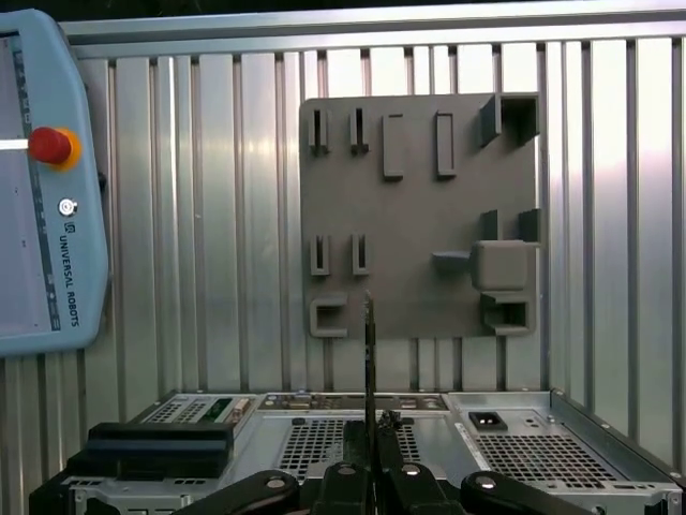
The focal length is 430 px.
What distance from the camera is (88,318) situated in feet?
1.19

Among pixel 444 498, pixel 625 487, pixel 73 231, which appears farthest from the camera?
pixel 73 231

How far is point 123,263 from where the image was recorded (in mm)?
395

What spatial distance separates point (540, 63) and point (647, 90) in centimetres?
9.8

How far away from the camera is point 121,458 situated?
0.25 m

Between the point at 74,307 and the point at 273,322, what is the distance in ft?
0.56

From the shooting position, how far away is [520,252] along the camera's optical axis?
243mm

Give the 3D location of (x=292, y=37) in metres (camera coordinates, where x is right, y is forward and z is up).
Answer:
(-0.045, 0.387, 0.207)

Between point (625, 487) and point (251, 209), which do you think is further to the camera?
point (251, 209)

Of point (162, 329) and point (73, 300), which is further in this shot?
point (162, 329)

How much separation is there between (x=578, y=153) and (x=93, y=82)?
0.45 meters

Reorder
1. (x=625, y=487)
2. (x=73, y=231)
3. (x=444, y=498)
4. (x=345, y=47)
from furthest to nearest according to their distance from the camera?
1. (x=345, y=47)
2. (x=73, y=231)
3. (x=625, y=487)
4. (x=444, y=498)

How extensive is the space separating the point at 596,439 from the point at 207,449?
0.27 m

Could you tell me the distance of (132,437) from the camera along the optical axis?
26.2 centimetres

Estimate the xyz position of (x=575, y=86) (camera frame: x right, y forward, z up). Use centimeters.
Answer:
(21.1, 37.9, 15.9)

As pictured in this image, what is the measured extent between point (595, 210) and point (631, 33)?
161 millimetres

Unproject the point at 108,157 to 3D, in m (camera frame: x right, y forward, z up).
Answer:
(-0.217, 0.392, 0.099)

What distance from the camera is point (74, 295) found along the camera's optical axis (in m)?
0.36

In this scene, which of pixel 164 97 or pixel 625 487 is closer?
pixel 625 487

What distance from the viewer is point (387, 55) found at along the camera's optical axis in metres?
0.38

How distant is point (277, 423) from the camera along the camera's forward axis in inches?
12.58

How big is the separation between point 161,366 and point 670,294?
0.47 m

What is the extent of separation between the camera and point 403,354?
390 mm
